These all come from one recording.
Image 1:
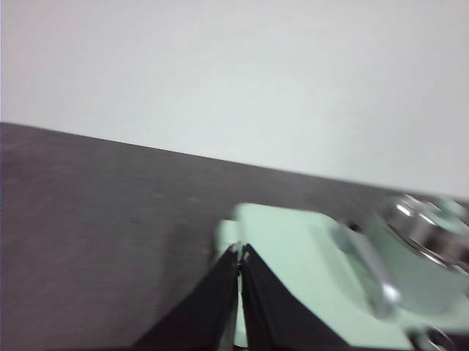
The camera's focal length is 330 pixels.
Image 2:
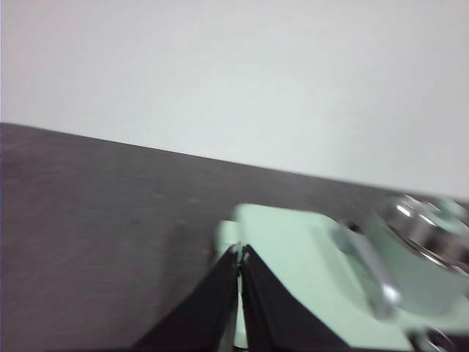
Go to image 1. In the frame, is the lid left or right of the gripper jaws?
right

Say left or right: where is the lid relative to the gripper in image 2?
right

